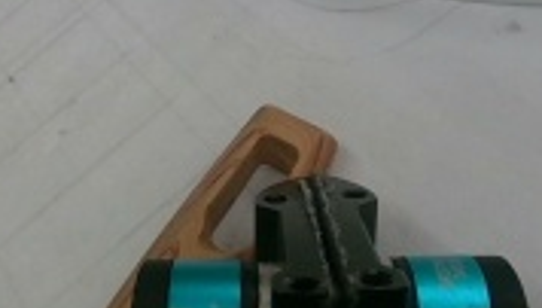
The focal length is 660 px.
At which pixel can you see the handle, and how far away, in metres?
(235,202), 0.111 metres

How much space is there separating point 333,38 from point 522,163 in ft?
0.15

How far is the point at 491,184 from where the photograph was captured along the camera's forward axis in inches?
4.34

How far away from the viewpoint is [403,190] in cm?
11.4

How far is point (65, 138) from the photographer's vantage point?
5.61 inches

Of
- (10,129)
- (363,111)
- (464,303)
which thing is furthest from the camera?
(10,129)

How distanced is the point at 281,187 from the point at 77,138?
0.205 feet

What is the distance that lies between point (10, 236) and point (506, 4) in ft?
0.35

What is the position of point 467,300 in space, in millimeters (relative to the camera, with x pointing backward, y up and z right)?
(-73, -16, 22)

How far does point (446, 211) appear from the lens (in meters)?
0.11

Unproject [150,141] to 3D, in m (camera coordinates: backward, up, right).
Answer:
(-0.135, 0.002, -0.025)

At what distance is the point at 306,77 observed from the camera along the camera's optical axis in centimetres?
13.2

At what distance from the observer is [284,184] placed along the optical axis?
0.10m

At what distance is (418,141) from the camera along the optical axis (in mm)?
118

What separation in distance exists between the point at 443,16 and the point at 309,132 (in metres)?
0.04

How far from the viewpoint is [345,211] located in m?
0.09

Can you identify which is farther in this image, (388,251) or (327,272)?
(388,251)
